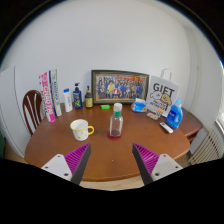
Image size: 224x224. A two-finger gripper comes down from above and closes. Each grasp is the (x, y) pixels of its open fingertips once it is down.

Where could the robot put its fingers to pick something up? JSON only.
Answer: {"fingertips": [[111, 110], [123, 111]]}

